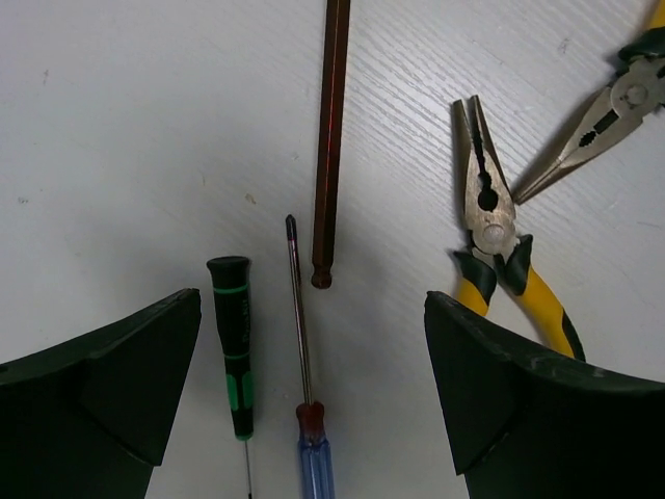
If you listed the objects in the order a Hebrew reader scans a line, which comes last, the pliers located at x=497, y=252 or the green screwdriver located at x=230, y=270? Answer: the green screwdriver
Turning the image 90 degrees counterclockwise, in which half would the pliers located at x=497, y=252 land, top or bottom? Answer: top
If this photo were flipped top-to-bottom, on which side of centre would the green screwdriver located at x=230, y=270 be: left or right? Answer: left
